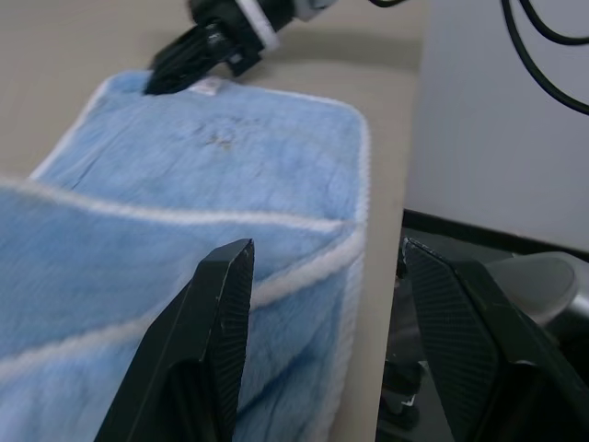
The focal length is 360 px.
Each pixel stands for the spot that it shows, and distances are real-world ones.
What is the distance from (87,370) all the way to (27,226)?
0.101 meters

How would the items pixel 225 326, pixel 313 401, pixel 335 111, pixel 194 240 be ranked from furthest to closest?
pixel 335 111, pixel 194 240, pixel 313 401, pixel 225 326

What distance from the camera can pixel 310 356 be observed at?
0.160 m

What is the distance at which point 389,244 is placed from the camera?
0.207 meters

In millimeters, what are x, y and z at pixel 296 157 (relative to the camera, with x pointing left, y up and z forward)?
(-1, 43, 244)

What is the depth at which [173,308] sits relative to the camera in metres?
0.070

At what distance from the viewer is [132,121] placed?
0.864 ft

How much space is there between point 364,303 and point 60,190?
0.627ft

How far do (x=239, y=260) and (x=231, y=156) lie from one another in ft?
0.542

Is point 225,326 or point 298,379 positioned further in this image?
point 298,379

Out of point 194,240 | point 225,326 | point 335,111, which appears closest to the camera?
point 225,326

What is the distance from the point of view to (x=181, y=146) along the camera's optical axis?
0.246 metres

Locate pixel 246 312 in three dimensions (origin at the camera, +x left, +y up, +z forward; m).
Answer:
(0.012, -0.022, 0.091)

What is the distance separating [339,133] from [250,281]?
0.187 meters

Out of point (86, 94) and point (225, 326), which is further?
point (86, 94)

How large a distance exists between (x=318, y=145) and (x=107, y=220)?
14.3cm

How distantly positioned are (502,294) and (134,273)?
162 millimetres

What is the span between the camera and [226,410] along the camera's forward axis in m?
0.070

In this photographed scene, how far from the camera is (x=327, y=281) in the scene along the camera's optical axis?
186 mm

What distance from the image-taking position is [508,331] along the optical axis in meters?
0.062

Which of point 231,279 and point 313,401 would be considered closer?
point 231,279

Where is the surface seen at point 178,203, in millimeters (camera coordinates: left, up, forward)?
(68, 11, 212)

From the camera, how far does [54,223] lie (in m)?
0.201
